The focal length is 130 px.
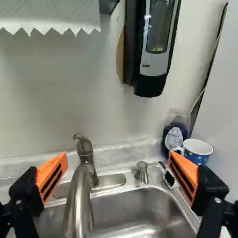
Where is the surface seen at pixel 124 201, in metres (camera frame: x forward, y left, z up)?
(0.453, -0.020, -0.302)

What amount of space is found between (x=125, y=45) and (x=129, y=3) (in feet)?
0.293

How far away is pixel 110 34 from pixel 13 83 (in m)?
0.310

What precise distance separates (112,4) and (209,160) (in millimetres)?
539

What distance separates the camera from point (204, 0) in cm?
38.0

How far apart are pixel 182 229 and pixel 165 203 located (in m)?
0.083

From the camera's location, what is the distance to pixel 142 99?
48.5 centimetres

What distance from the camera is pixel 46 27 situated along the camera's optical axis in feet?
0.615

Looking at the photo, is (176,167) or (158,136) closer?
(176,167)

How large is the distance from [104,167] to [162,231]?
31.9 centimetres

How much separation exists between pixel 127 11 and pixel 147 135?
1.404ft

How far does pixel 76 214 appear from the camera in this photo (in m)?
0.198

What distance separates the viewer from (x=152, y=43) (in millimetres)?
319

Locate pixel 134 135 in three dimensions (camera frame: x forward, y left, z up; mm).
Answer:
(548, -66, -72)

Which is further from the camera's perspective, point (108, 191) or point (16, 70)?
point (108, 191)

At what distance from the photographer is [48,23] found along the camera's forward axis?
0.186 meters

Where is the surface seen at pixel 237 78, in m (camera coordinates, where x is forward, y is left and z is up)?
(0.351, -0.319, 0.110)

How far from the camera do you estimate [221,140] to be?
40.5 cm

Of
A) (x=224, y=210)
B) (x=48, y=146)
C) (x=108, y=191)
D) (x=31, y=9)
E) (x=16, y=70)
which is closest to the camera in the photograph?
(x=224, y=210)

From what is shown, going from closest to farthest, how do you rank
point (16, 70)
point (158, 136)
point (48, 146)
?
point (16, 70), point (48, 146), point (158, 136)

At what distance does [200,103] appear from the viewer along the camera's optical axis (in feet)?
1.679

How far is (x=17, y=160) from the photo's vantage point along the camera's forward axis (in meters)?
0.447

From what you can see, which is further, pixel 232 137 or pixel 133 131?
pixel 133 131
